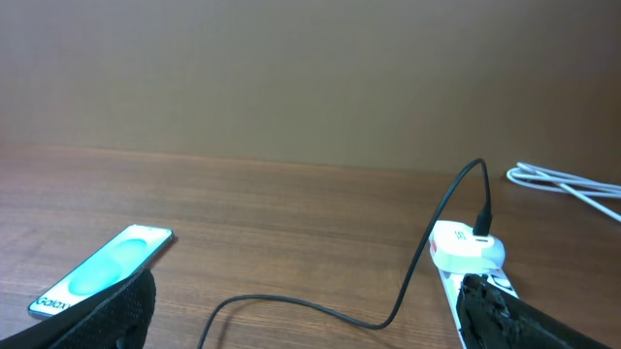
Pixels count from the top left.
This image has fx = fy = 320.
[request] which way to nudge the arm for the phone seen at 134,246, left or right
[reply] left
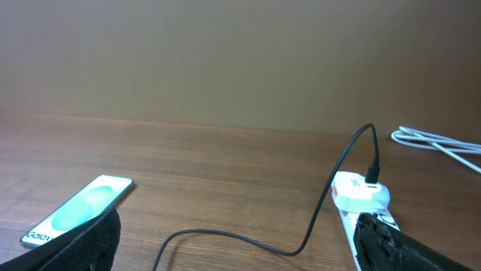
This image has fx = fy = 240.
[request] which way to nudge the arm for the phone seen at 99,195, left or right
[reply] left
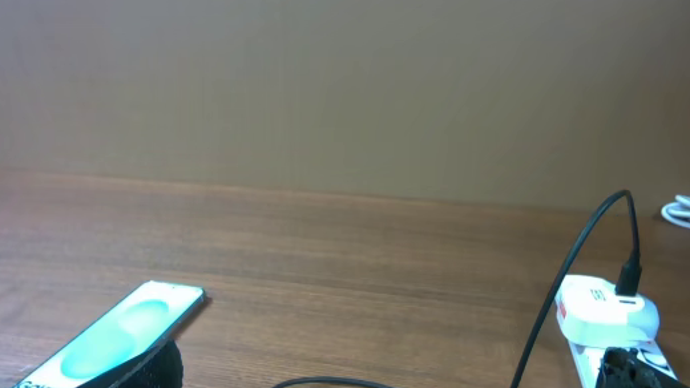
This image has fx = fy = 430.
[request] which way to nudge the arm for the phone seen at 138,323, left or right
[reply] left
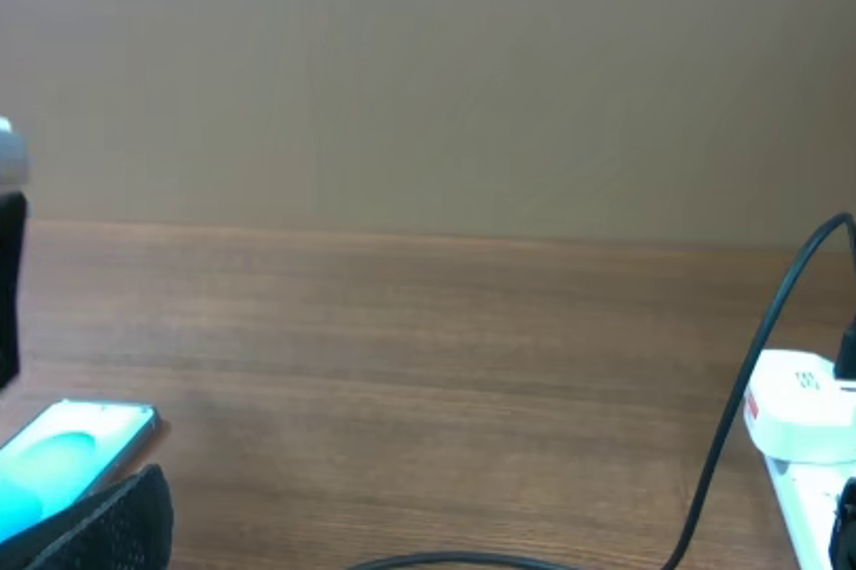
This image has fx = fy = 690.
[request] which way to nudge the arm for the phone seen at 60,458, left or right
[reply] left
